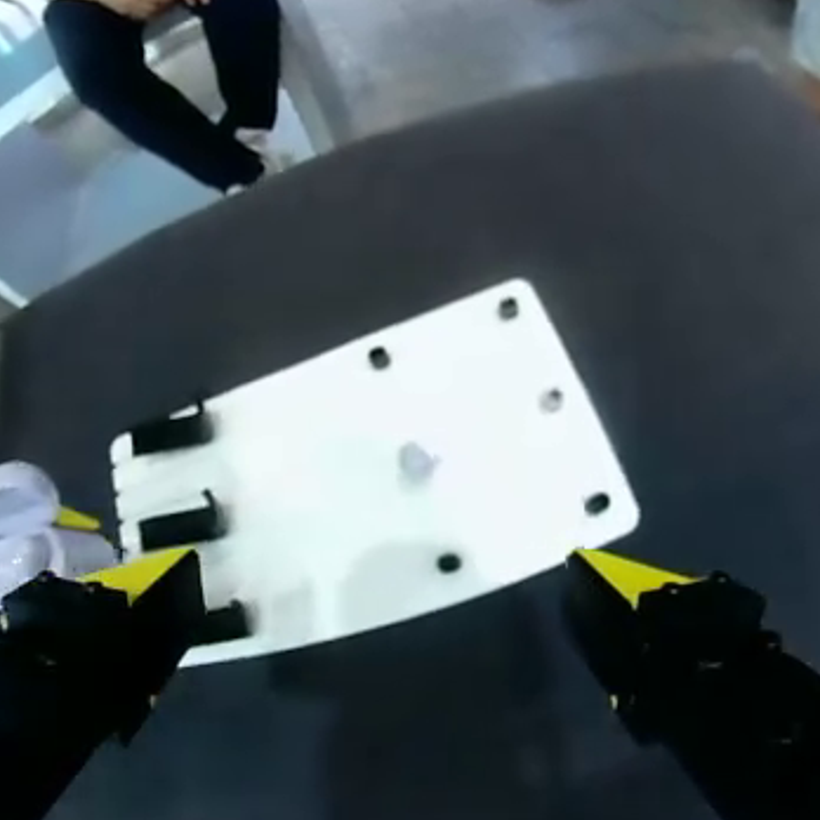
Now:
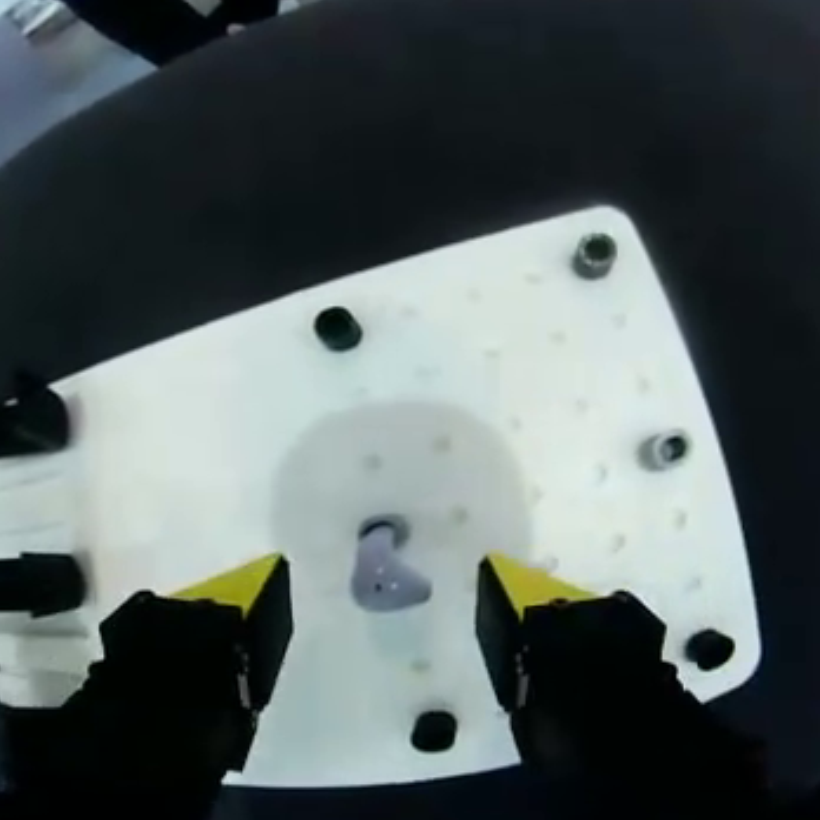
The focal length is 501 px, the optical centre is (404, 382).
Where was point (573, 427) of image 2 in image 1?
[503, 396]
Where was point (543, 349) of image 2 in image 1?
[485, 360]
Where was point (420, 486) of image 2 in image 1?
[429, 432]
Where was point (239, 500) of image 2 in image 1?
[332, 453]
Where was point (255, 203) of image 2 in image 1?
[322, 295]
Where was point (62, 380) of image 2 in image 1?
[203, 404]
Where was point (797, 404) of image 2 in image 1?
[639, 373]
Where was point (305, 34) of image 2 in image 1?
[333, 178]
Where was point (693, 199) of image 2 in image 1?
[571, 268]
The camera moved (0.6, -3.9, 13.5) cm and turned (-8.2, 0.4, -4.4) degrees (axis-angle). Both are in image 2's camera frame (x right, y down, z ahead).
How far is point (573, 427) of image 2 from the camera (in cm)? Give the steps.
Same point in image 1: (503, 396)
Lens distortion: too large to triangulate
Estimated depth ≈ 13.0 cm
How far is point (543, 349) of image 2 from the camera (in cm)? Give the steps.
Same point in image 1: (485, 360)
Lens distortion: small
Corrected for the turn = (485, 360) rotated by (8.2, -0.4, 4.4) degrees = (487, 294)
Shift in x = 487 − 543 = -56 px
Pixels from centre = 487 − 404 = 83 px
Depth = (focal length × move right − pixels from centre × move ahead) / shift = (501 × 0.6 − 83 × 13.5) / (-56) = (300.6 − 1120.5) / (-56) = -819.9 / (-56) = 14.6 cm
